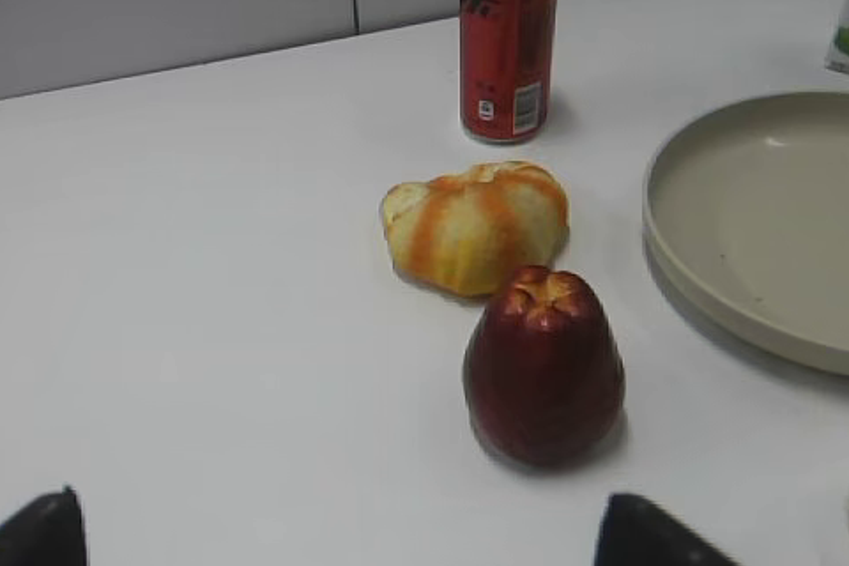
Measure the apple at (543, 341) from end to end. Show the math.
Real size ≈ 8.4 cm
Edge pixels: (543, 267), (543, 466)
Apparent size = 466 - 267 = 199 px
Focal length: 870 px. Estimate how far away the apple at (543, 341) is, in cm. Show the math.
Distance = focal length × real size / apparent size = 870 × 8.4 / 199 = 36.7 cm
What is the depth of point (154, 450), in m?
0.416
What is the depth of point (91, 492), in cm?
40.4
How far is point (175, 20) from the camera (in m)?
0.642
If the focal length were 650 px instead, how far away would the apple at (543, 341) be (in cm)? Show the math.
Distance = focal length × real size / apparent size = 650 × 8.4 / 199 = 27.4 cm
